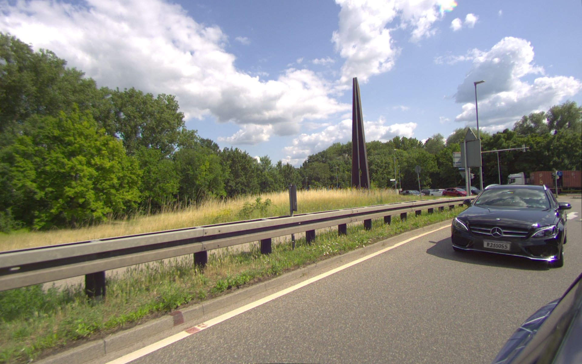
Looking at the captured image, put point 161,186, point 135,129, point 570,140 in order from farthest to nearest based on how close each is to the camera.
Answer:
point 135,129 → point 570,140 → point 161,186

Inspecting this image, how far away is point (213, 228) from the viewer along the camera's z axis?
34.8 feet

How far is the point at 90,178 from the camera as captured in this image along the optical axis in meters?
36.2

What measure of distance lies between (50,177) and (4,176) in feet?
17.2

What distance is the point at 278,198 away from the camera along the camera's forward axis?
18.4 m

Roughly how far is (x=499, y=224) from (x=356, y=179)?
25.2 meters

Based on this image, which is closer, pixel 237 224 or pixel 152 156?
pixel 237 224

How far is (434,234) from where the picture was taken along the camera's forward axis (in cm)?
867

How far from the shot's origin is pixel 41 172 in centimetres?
3510

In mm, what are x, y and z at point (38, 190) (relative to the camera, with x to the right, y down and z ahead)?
(-28312, 1251, 34240)

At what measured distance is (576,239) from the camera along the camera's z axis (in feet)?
25.3

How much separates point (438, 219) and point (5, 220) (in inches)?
1702

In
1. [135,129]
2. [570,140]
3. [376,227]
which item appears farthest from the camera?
[135,129]

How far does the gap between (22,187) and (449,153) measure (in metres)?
73.1

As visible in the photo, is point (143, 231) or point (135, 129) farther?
point (135, 129)

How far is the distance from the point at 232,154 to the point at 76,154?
38190 mm

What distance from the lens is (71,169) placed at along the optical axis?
35.0 meters

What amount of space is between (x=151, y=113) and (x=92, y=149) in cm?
3559

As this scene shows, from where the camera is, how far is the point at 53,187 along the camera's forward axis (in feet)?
117

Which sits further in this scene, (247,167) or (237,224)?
(247,167)

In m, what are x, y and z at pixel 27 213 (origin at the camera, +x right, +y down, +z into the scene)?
(-33.00, 4.24, 38.21)

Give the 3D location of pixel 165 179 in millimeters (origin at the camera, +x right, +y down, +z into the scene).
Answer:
(-21527, 138, 53254)

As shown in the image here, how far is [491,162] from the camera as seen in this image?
61.9 m
